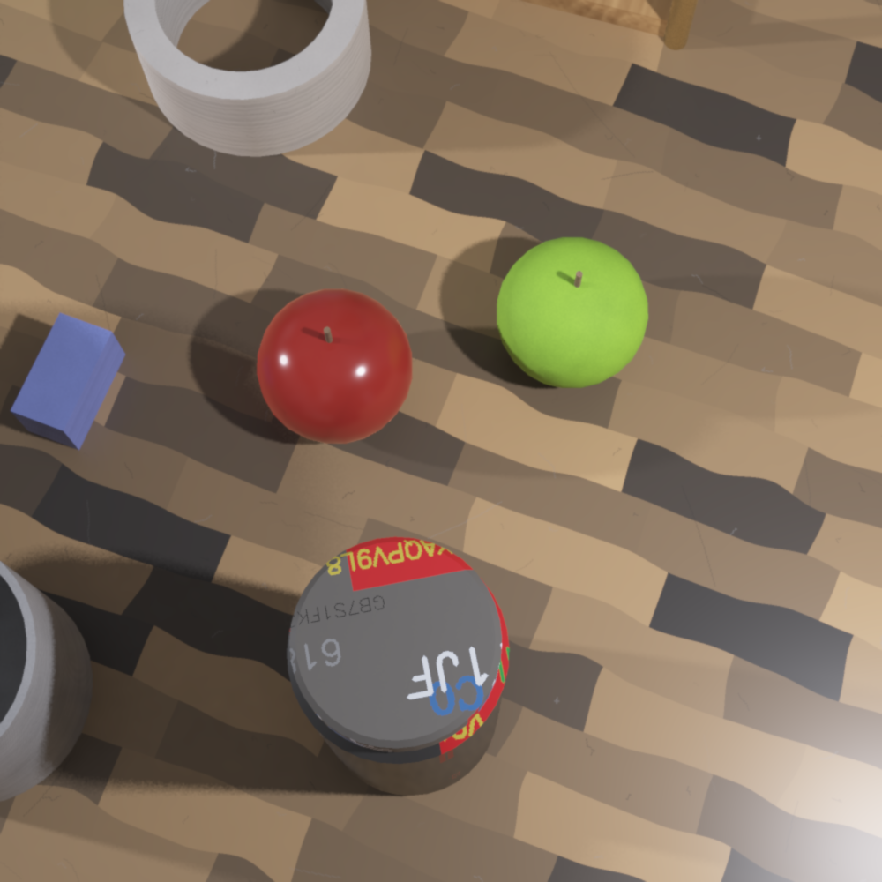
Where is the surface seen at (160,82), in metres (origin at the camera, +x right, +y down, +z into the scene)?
(-0.118, -0.151, 0.616)

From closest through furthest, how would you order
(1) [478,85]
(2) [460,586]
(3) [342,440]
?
(2) [460,586], (3) [342,440], (1) [478,85]

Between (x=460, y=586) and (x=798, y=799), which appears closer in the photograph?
(x=460, y=586)

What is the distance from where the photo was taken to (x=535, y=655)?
580 millimetres

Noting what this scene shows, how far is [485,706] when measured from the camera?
43.9 centimetres

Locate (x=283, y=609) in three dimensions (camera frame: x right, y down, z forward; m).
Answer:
(-0.063, 0.067, 0.587)

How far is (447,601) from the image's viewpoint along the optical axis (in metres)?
0.431

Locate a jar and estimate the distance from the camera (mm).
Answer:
(400,663), 426 mm

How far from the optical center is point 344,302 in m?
0.569

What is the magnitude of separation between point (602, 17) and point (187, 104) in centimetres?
19.3

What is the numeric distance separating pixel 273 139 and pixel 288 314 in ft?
0.345

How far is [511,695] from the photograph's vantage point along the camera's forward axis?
1.887ft

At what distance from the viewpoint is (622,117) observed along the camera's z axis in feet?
2.140

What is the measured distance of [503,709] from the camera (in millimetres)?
573

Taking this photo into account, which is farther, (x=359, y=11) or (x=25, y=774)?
(x=359, y=11)

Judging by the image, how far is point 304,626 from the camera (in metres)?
0.429

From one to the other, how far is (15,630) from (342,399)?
16.1 centimetres

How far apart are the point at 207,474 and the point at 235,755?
0.378 ft
